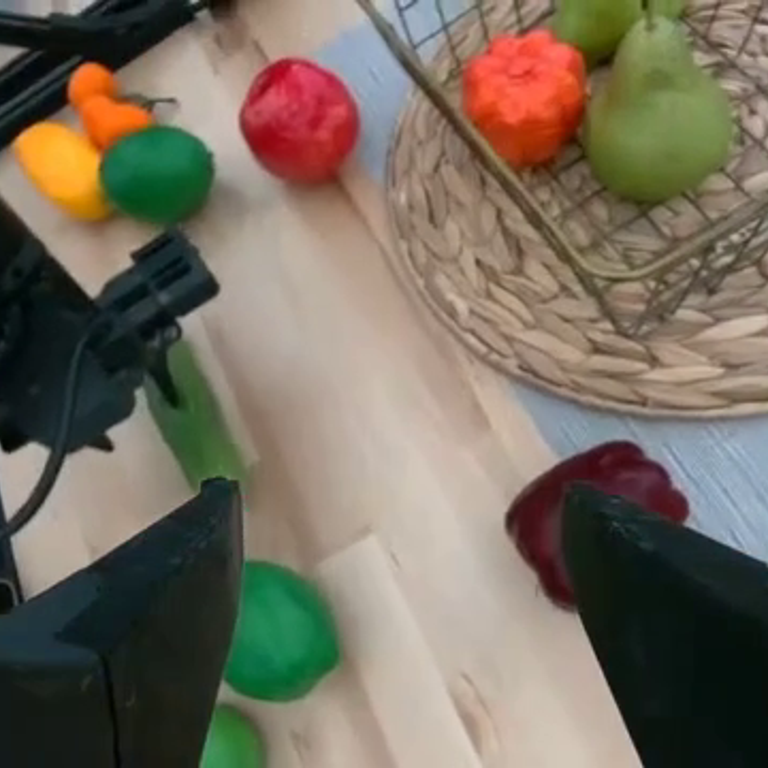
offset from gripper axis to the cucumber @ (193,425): Left by 0.109 metres, down by 0.120 metres.
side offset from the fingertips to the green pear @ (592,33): Right by 0.142 metres.
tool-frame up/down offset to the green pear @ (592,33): Up by 0.115 metres.
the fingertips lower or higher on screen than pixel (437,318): Lower.
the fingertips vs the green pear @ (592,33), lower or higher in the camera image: Lower.
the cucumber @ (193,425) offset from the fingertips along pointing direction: 0.310 metres.
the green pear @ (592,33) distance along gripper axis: 0.383 metres.
